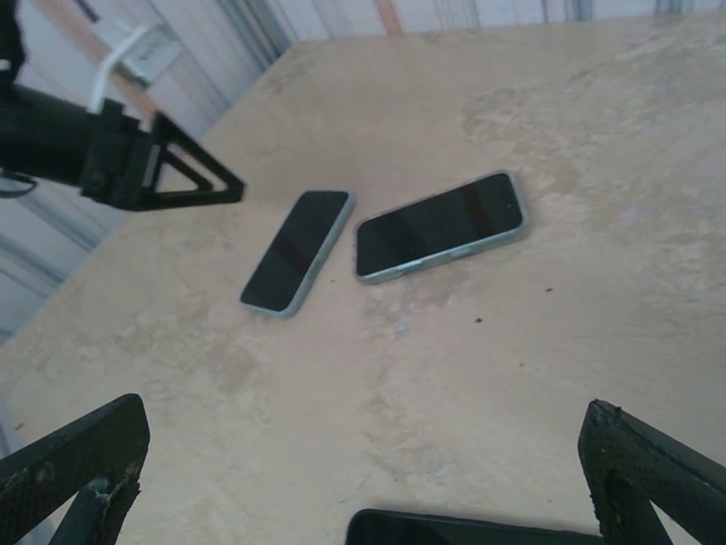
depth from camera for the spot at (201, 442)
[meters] 0.372 m
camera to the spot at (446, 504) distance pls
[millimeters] 265 mm
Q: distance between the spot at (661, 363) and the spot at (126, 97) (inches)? 30.6 in
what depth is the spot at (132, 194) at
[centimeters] 28.4 cm
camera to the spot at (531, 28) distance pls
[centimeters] 51.5 cm
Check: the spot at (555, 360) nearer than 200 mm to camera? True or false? False
